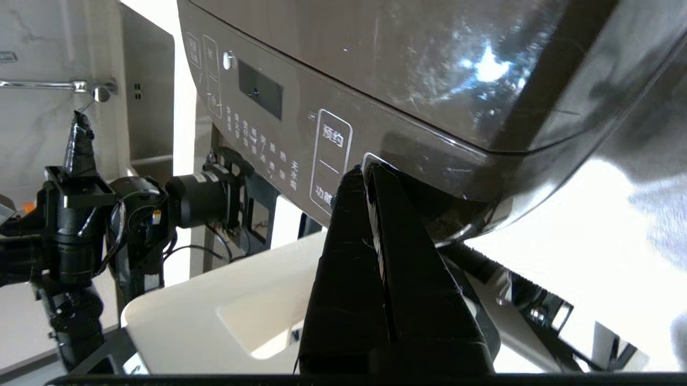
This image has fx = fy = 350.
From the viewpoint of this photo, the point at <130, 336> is 24.7 cm away.
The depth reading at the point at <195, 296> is 28.2 cm.
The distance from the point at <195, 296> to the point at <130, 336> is 5.1 cm.
